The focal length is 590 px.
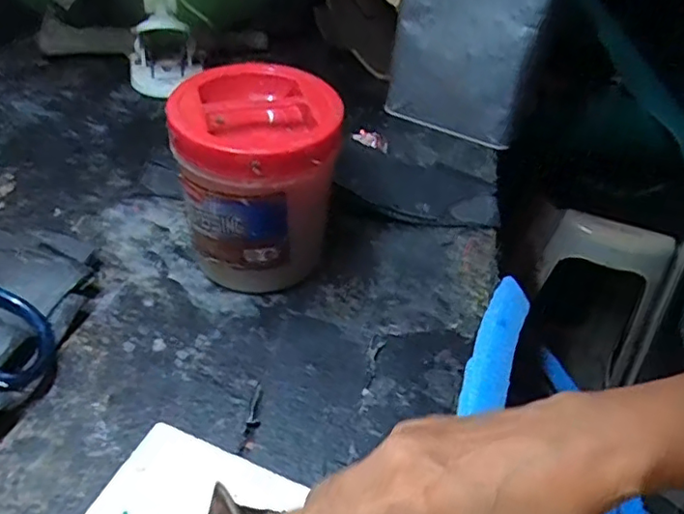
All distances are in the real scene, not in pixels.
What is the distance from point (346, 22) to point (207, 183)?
44.0 cm

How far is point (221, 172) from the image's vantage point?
1.237ft

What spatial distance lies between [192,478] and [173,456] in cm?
1.9

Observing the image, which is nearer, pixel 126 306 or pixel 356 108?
pixel 126 306

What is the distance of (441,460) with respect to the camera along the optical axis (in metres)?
0.233

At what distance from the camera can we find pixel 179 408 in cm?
38.7

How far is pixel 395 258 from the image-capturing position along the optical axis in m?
0.515

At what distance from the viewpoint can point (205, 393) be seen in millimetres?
396

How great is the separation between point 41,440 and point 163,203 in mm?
242

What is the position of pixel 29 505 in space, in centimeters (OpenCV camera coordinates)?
(-17.6, 14.0, 33.4)

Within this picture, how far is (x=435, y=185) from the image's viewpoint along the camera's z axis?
57.7cm

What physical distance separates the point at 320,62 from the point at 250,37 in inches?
3.70

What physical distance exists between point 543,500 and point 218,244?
28.7cm

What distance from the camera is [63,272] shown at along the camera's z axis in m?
0.442

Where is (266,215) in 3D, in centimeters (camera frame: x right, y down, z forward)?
(-5.3, -2.9, 41.1)

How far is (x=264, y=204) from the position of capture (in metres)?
0.405

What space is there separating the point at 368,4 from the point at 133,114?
1.009ft

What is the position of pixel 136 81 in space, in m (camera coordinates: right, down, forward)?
(-0.242, -0.207, 0.698)

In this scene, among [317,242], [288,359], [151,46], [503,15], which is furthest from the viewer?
[151,46]

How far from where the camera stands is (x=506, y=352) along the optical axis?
39.5 centimetres

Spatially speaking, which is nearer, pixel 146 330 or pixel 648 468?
pixel 648 468

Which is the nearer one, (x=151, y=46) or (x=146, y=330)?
(x=146, y=330)

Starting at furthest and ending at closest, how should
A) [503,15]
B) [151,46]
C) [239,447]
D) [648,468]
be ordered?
[151,46] > [503,15] > [239,447] > [648,468]
